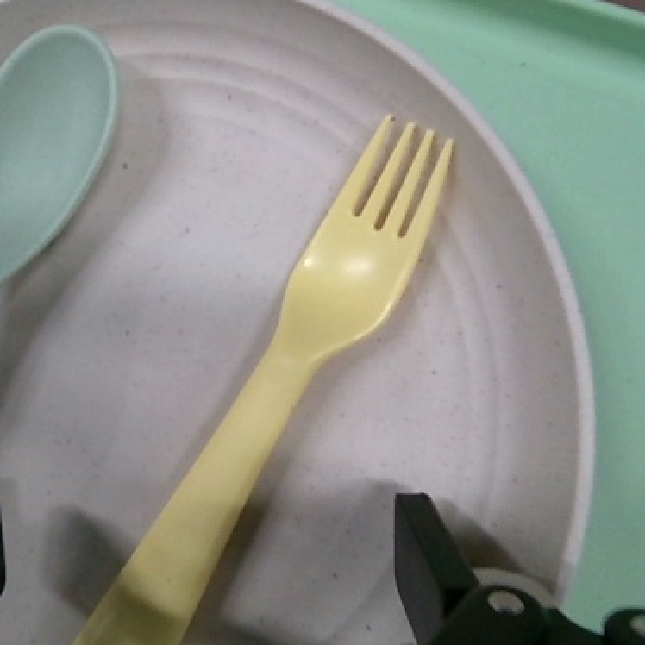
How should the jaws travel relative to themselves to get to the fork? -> 35mm to the right, 57mm up, 4mm back
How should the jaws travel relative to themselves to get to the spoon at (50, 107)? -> 38mm to the left, 99mm up, 17mm forward
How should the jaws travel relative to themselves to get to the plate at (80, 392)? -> 31mm to the left, 26mm up, 11mm forward
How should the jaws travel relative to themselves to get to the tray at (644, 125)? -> 108mm to the right, 94mm up, 8mm forward
